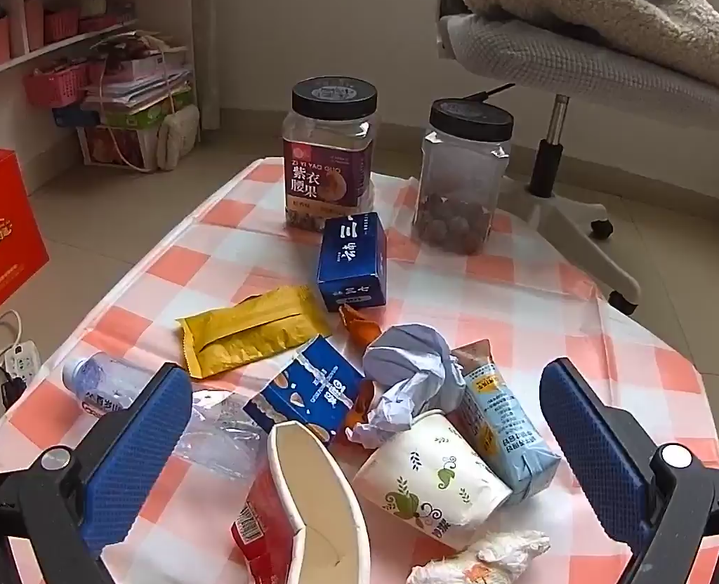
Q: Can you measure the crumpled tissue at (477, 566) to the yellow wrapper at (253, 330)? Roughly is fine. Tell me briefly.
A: I'd say 0.26 m.
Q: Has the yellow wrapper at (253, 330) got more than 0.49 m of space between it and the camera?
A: no
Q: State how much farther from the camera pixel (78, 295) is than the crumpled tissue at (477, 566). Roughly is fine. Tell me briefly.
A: Close to 0.56 m.
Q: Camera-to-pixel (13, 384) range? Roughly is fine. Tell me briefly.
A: Somewhere near 0.48 m.
